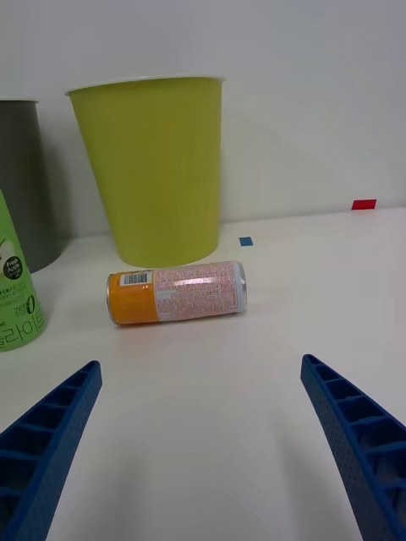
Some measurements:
Input: Report the depth value at the spot at [266, 434].
Output: 8.4 inches, roughly.
Input: Report the depth value at the spot at [271, 0].
Output: 18.3 inches, roughly.
Input: Report the depth value at the spot at [352, 202].
Output: 24.0 inches, roughly.
Input: Report the depth value at the spot at [228, 384].
Output: 10.1 inches, roughly.
Input: Report the depth value at the spot at [187, 524].
Output: 6.7 inches, roughly.
Input: Report the depth value at the spot at [231, 251].
Output: 19.4 inches, roughly.
Input: From this vantage point, how far off is the spot at [371, 84]?
Output: That's 20.5 inches.
